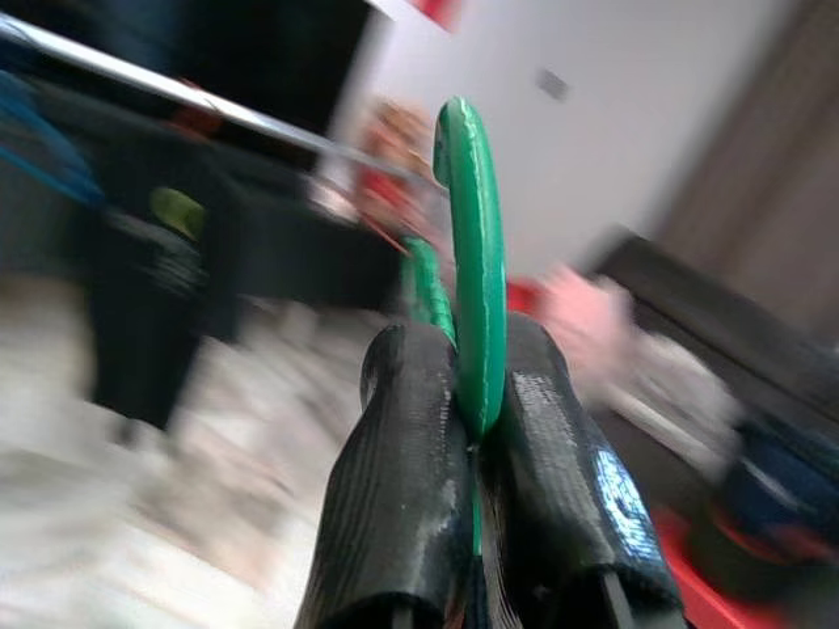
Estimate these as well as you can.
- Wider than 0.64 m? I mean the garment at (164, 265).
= no
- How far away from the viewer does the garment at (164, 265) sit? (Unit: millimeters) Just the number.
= 934
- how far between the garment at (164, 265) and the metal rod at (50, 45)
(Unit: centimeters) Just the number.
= 35.8
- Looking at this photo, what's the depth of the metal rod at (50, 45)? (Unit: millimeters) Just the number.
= 769
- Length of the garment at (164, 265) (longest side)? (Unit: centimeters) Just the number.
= 55.7
